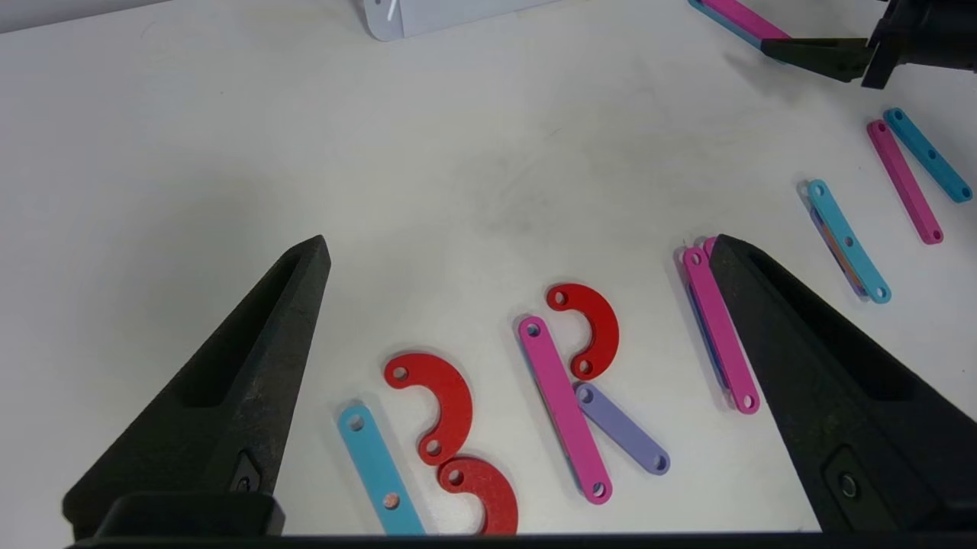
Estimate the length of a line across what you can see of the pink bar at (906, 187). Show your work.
Physical size ≈ 12.6 cm
Opposite edges: (873, 121), (935, 243)
Apparent size = √((935 − 873)² + (243 − 121)²) = 137 px
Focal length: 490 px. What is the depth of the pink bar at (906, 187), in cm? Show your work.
Distance from the camera = focal length × physical size ÷ apparent size = 490 × 12.6 ÷ 137 = 45.1 cm
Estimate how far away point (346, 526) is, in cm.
28.8
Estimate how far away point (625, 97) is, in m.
0.404
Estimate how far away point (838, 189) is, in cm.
44.0
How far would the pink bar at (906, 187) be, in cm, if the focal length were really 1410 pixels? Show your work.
Distance from the camera = focal length × physical size ÷ apparent size = 1410 × 12.6 ÷ 137 = 129.7 cm
